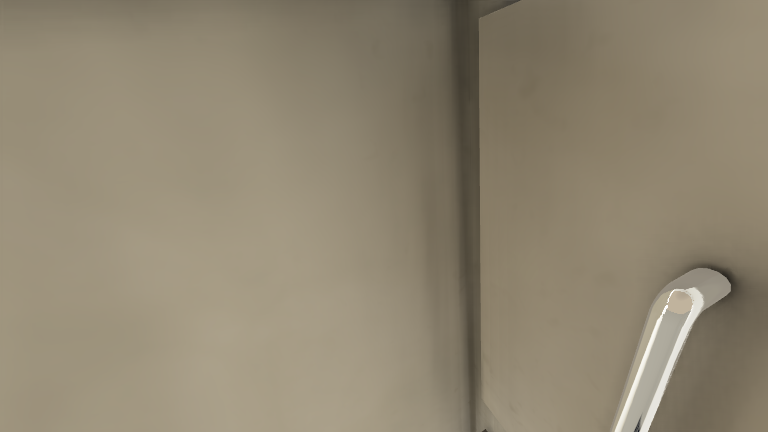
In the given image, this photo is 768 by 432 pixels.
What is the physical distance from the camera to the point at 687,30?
0.162 meters

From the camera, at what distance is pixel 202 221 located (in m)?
0.308

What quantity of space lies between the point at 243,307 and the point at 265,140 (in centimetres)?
21.8

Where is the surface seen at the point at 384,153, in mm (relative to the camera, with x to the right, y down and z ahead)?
(1, -83, 363)

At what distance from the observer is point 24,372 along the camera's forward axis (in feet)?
0.958

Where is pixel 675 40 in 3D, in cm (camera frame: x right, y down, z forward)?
(17.8, -10.7, 16.8)

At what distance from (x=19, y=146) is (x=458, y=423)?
865 mm

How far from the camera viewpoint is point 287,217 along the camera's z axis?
1.124 feet

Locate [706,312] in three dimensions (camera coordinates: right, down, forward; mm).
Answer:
(225, 67, 192)

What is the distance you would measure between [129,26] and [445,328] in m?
0.587

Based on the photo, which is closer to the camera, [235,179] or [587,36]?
[587,36]

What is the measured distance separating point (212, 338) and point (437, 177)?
0.376 m

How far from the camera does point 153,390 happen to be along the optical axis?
35.2cm

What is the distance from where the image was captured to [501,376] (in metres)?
0.470

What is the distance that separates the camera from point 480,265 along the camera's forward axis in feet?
1.419

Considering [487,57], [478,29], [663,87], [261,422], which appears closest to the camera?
[663,87]

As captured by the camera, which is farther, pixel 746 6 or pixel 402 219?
pixel 402 219

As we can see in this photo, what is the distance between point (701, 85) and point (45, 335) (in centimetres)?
59.4

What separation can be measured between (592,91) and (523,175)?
0.102m

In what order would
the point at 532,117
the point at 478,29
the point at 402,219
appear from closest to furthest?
1. the point at 532,117
2. the point at 478,29
3. the point at 402,219

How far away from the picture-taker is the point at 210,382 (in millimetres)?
378

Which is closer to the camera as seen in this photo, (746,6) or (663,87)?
(746,6)

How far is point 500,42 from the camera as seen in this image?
28.2cm
